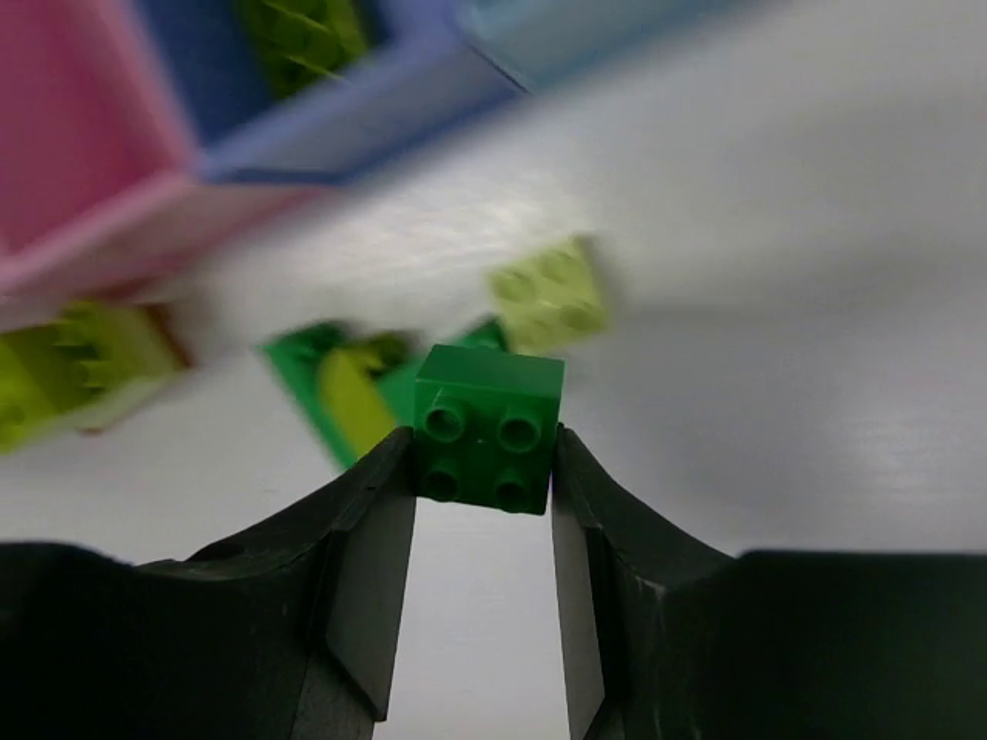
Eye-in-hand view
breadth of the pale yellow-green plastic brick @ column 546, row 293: 3.2 centimetres
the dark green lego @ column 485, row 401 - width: 2.9 centimetres
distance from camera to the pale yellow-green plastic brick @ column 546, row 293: 18.8 centimetres
